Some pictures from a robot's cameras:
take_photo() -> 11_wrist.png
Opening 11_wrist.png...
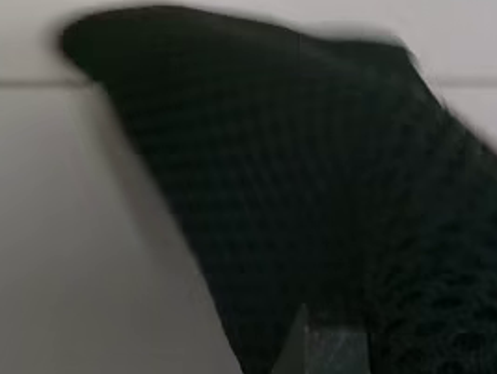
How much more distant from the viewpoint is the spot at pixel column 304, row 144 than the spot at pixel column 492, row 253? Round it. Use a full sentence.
Measured from the camera, the spot at pixel column 304, row 144 sits behind the spot at pixel column 492, row 253 by 2 inches.
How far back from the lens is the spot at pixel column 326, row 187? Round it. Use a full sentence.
The estimated depth of the spot at pixel column 326, row 187 from the camera is 5 inches.
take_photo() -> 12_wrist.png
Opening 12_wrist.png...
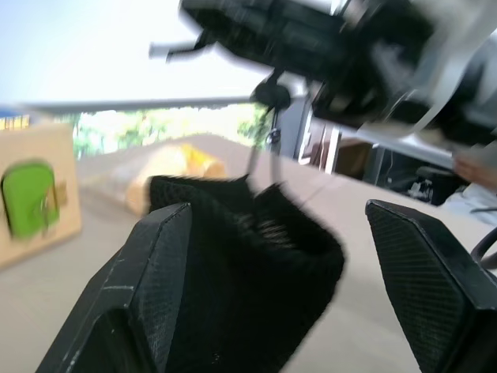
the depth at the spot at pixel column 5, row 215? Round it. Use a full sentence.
The depth of the spot at pixel column 5, row 215 is 11 inches.
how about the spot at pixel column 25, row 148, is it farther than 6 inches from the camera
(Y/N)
Y
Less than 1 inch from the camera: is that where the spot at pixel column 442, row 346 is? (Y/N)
N
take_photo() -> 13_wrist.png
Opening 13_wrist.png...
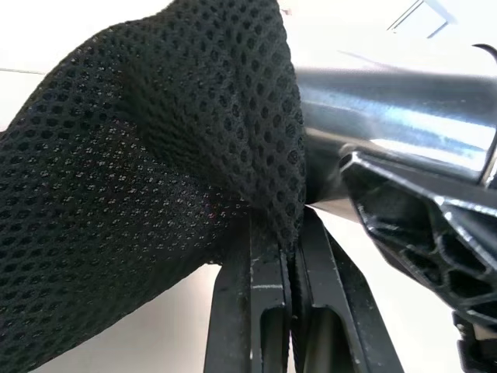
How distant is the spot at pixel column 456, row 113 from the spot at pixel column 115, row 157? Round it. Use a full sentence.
Between the spot at pixel column 115, row 157 and the spot at pixel column 456, row 113, the distance is 4 inches.
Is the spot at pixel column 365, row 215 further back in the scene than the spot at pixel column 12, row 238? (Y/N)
N
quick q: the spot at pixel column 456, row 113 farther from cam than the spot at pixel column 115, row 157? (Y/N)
N
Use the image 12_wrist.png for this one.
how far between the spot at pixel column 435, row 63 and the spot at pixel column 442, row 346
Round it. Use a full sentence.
Measured point to point, the spot at pixel column 435, row 63 and the spot at pixel column 442, row 346 are 4 inches apart.
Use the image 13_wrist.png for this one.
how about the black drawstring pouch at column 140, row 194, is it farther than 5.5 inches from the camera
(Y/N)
N
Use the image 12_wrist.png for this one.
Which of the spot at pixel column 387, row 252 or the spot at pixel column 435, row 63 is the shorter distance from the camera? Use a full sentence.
Of the spot at pixel column 387, row 252 and the spot at pixel column 435, row 63, the camera is closer to the spot at pixel column 387, row 252.
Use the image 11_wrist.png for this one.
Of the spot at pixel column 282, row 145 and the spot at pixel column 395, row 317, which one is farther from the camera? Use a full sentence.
Between the spot at pixel column 395, row 317 and the spot at pixel column 282, row 145, the one lying at greater depth is the spot at pixel column 282, row 145.
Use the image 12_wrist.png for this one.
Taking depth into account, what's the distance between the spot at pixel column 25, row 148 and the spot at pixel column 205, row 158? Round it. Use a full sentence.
The real-world distance between the spot at pixel column 25, row 148 and the spot at pixel column 205, row 158 is approximately 10 inches.
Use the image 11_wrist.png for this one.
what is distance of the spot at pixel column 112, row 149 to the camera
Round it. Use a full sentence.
The camera sees the spot at pixel column 112, row 149 at a depth of 7 inches.
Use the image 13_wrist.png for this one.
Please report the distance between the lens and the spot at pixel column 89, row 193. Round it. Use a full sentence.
The spot at pixel column 89, row 193 appears at a camera distance of 4 inches.
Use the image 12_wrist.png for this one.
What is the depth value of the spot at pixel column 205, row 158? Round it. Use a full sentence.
Looking through the camera, the spot at pixel column 205, row 158 is about 19 inches away.
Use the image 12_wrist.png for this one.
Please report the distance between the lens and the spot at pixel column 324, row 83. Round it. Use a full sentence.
Measured from the camera, the spot at pixel column 324, row 83 is 6 inches away.
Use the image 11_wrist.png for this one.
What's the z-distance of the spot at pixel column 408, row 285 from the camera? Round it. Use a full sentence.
As far as I can tell, the spot at pixel column 408, row 285 is 3 inches from the camera.
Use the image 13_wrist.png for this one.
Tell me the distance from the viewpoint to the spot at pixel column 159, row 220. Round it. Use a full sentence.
The spot at pixel column 159, row 220 is at a depth of 4 inches.
